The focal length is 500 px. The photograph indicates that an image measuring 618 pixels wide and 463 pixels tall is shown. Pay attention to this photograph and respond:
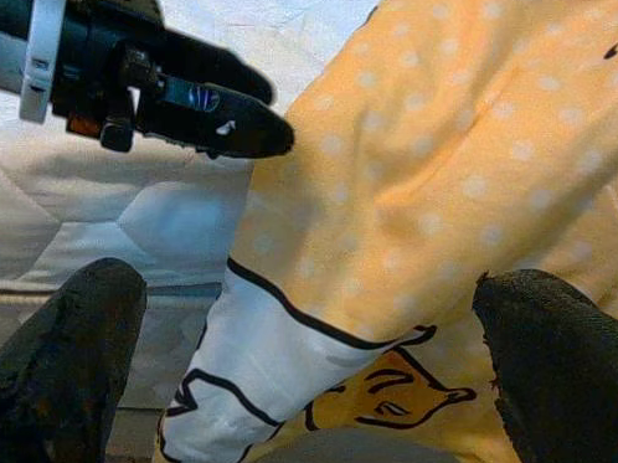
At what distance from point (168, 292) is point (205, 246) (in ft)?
0.180

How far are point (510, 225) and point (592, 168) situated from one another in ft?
0.143

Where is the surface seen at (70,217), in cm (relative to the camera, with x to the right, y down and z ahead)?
(-15.6, -0.9, 32.0)

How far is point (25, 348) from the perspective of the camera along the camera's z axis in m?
0.065

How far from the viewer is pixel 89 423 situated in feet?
0.229

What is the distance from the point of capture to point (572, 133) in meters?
0.247

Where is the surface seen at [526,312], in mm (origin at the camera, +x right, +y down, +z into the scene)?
(37, 14, 88)

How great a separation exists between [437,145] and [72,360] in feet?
0.757

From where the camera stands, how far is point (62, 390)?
0.064 m

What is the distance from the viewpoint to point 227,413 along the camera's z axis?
0.311m

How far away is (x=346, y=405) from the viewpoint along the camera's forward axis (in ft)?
1.194

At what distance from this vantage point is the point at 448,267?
26.4cm

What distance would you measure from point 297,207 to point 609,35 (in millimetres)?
175

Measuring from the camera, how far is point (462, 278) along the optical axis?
10.49 inches

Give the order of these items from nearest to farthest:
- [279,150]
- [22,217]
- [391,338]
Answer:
1. [279,150]
2. [391,338]
3. [22,217]

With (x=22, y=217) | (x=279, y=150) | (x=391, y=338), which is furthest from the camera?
(x=22, y=217)

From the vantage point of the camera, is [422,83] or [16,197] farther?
[16,197]

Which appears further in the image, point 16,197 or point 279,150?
point 16,197

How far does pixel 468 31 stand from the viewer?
0.294 m

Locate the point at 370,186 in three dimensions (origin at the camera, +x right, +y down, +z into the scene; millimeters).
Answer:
(32, -24, 276)

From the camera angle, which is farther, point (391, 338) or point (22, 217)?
point (22, 217)

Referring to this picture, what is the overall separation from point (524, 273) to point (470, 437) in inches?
12.33

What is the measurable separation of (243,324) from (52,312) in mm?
230
